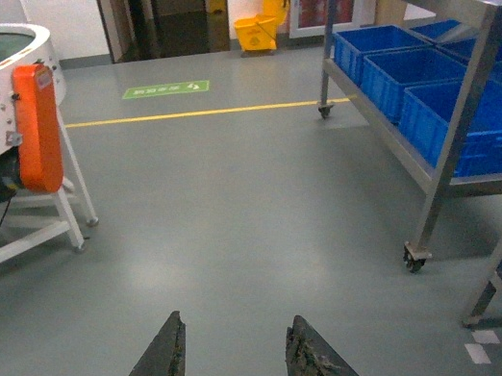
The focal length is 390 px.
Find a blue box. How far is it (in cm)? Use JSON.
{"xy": [379, 82], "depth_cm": 168.3}
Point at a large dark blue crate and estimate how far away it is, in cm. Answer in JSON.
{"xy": [426, 115], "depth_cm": 133.2}
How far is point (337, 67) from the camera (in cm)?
218.6
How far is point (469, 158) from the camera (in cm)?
119.4
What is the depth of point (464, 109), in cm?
105.4
